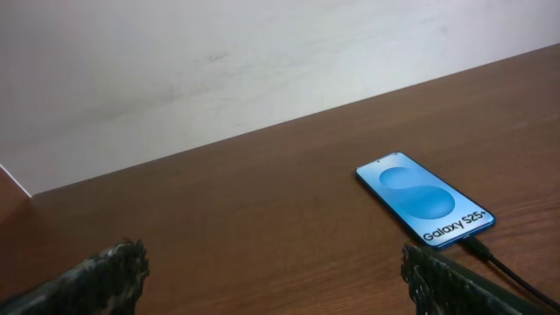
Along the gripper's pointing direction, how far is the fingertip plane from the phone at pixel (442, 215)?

16.7 centimeters

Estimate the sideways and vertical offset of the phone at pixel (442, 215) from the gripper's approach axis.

16.9 centimeters to the right; 11.1 centimeters down

